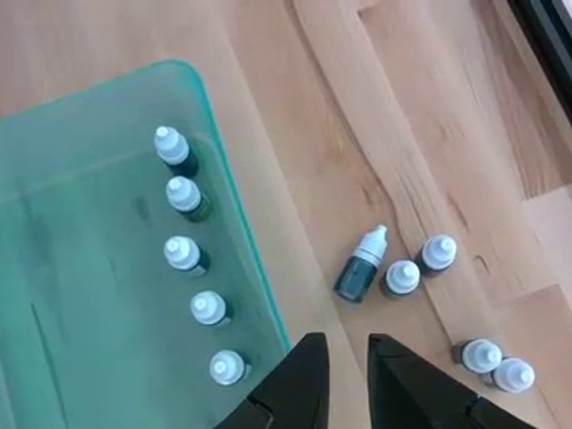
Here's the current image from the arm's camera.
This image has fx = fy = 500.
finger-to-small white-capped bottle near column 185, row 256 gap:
7.3in
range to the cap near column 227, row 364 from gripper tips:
6.4in
